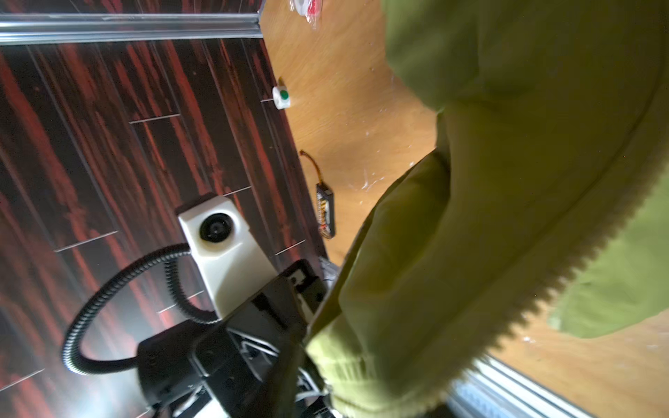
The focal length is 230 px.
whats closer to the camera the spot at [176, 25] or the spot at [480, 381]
Closer: the spot at [480, 381]

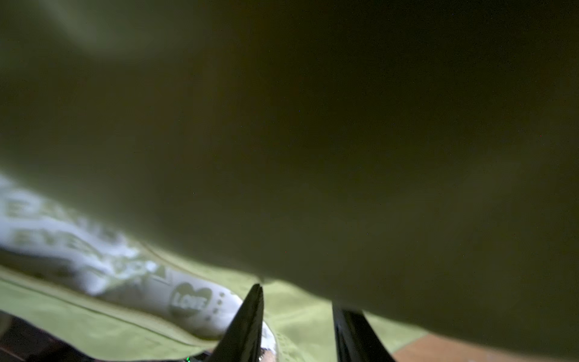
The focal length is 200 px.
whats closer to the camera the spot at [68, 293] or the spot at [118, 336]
Closer: the spot at [68, 293]

